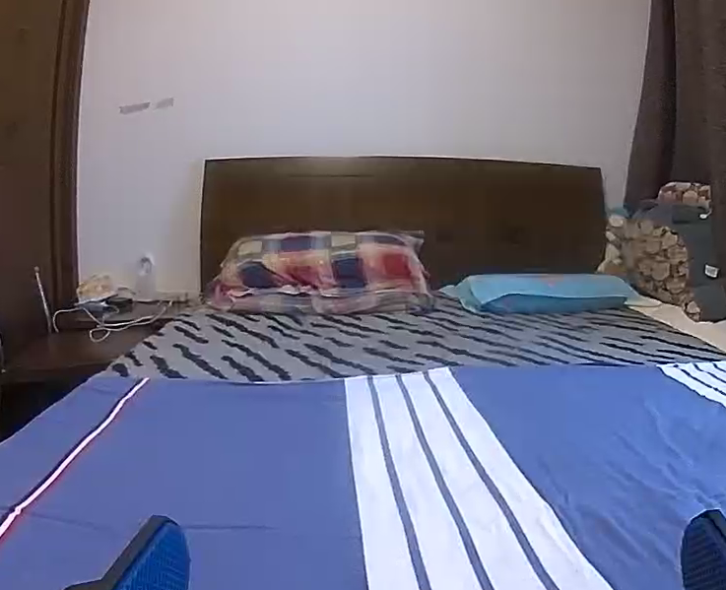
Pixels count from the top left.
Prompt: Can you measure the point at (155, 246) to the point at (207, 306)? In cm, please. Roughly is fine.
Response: 57 cm

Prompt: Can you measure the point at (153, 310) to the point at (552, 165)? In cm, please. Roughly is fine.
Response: 151 cm

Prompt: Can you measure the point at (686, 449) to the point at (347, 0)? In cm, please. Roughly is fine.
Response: 196 cm

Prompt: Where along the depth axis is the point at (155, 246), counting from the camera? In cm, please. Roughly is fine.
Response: 220 cm

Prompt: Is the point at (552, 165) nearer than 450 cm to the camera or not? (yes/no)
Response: Yes

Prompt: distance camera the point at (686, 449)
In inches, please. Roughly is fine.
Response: 29 in

